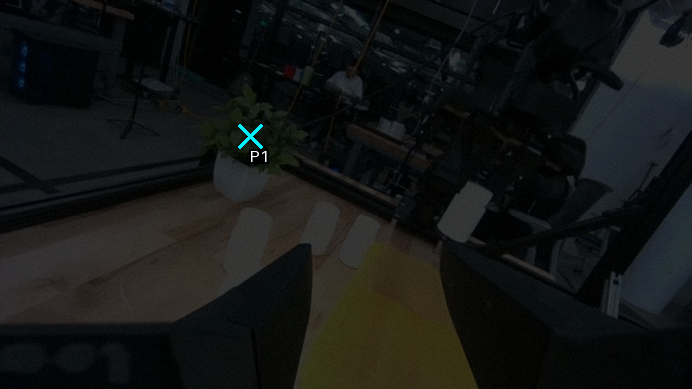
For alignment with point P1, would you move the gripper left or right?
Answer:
left
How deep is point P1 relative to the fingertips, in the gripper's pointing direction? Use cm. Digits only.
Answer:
41.6
